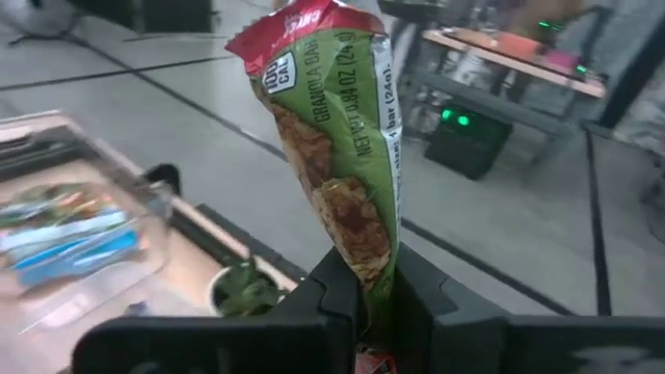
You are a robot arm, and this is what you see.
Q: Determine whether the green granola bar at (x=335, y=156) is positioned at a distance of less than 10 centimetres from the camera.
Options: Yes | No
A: Yes
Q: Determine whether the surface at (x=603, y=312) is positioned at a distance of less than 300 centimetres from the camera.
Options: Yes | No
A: Yes
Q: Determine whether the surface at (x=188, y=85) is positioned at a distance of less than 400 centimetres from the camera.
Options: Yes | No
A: Yes
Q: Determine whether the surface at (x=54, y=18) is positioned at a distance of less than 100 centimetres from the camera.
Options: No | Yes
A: No
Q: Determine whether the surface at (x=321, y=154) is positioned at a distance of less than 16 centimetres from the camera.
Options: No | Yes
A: Yes
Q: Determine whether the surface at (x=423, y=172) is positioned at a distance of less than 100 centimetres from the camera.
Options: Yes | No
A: No
